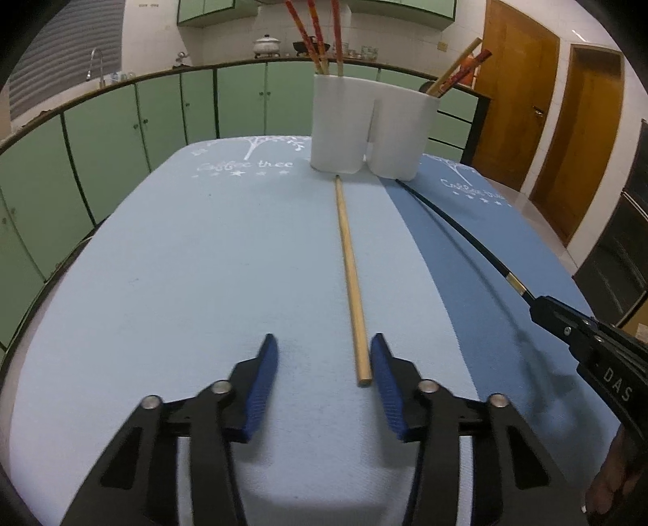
[request] Hey, which is nearer the camera, the white two-cup holder located at (x=373, y=130) or the pale wooden chopstick located at (x=348, y=263)?
[reply] the pale wooden chopstick
[request] So how far is the white two-cup holder located at (x=373, y=130) from the light blue mat located at (x=203, y=263), in inches?
[reply] 9.4 in
[request] Need to know if the light blue mat located at (x=203, y=263) is further from the camera than the point at (x=329, y=330).
[reply] yes
